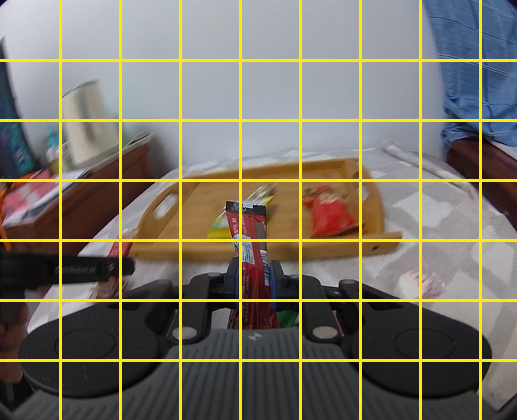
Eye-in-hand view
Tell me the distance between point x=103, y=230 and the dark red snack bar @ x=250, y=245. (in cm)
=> around 50.4 cm
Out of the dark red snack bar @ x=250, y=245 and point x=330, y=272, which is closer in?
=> the dark red snack bar @ x=250, y=245
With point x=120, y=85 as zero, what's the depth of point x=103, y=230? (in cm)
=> around -22.0 cm
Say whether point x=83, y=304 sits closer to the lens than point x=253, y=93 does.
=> yes
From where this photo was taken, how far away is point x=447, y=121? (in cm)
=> around 51.9 cm
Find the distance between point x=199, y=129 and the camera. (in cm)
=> around 74.1 cm
